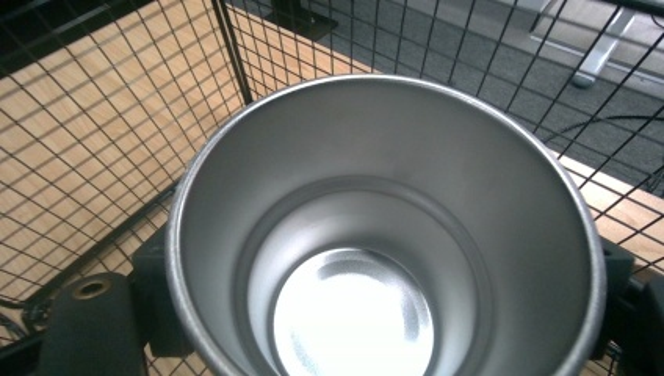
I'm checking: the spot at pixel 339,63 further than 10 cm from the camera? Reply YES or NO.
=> YES
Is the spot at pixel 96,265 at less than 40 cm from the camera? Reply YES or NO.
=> YES
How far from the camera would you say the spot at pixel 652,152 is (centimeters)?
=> Estimated at 101.0 cm.
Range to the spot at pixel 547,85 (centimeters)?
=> That's 123.2 cm.
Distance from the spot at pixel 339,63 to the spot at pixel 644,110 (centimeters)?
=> About 134.4 cm, straight-line.
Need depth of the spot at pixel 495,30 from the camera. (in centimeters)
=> It's 139.4 cm away.
